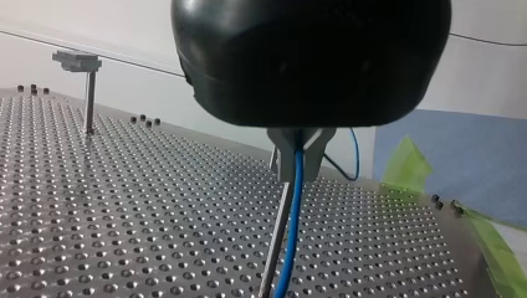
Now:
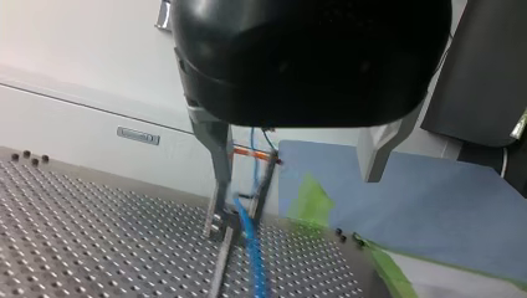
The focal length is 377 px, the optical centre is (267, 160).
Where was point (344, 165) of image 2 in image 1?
[451, 133]
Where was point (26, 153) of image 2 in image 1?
[142, 116]
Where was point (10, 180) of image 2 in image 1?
[128, 137]
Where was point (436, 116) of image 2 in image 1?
out of view
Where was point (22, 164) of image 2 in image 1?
[139, 125]
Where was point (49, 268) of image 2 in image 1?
[151, 204]
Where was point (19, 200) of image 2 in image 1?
[133, 152]
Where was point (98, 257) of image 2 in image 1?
[192, 199]
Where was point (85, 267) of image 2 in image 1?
[180, 205]
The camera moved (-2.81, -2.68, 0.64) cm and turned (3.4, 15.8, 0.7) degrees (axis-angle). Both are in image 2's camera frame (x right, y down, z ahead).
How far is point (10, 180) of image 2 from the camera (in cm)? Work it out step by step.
Same point in image 1: (128, 137)
Lens distortion: small
Corrected for the turn = (128, 137) rotated by (-3.4, -15.8, -0.7) degrees = (-7, 160)
Parallax in y = 160 − 180 = -20 px
Pixels from centre = 160 − 160 = 0 px
Depth = (focal length × move down − pixels from centre × move ahead) ÷ parallax = (377 × (-2.68) − 0 × 0.64) ÷ (-20) = (-1010.36 − 0) ÷ (-20) = -1010.36 ÷ (-20) = 50.5 cm
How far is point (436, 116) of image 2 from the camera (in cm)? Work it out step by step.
Same point in image 1: out of view, so can't triangulate
Depth ≈ 122.5 cm
